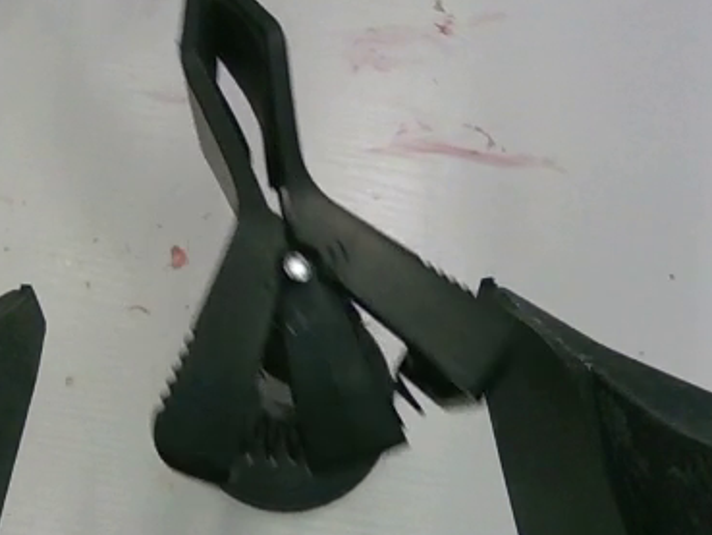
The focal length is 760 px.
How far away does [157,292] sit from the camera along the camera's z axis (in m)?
0.405

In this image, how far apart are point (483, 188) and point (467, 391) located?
339mm

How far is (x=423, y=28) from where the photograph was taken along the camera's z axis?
0.454m

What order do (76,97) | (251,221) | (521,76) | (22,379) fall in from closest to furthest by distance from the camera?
(251,221) → (22,379) → (76,97) → (521,76)

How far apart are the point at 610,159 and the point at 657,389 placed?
0.373 metres

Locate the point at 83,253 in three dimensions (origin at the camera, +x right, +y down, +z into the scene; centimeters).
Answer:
(-15.0, -0.7, 40.6)

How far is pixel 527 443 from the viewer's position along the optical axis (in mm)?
124

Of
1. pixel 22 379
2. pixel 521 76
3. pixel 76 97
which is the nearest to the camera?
pixel 22 379

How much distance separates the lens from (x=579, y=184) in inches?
17.38

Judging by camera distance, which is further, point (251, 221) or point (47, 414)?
point (47, 414)

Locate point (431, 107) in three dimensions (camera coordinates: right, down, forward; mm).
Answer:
(44, -94, 443)

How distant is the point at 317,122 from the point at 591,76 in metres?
0.167

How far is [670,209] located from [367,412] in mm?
381

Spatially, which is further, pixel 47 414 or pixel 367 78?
pixel 367 78

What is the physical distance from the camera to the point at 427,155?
17.19 inches

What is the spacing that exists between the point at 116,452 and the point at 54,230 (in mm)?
125

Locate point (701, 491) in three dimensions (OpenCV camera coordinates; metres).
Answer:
(0.031, 0.020, 0.074)

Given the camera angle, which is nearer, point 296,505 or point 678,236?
point 296,505

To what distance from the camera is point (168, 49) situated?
0.436m

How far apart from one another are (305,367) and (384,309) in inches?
0.55

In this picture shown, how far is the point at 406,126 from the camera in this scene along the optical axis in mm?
439

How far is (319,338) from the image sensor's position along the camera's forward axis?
11.0 cm

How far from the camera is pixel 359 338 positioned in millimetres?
112
